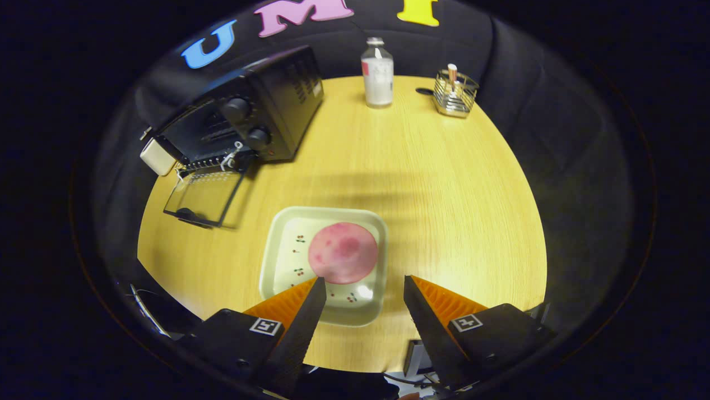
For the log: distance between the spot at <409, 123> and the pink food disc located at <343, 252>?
As the crow flies, the spot at <409, 123> to the pink food disc located at <343, 252> is 278 mm.
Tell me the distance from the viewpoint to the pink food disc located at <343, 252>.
The distance from the camera to the pink food disc located at <343, 252> is 202 mm.
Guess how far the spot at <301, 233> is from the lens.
The z-distance from the camera to the spot at <301, 233> is 225 mm.
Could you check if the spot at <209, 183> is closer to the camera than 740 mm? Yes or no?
Yes.
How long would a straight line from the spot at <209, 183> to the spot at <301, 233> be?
distance from the spot at <209, 183> to the spot at <301, 233> is roughly 281 mm
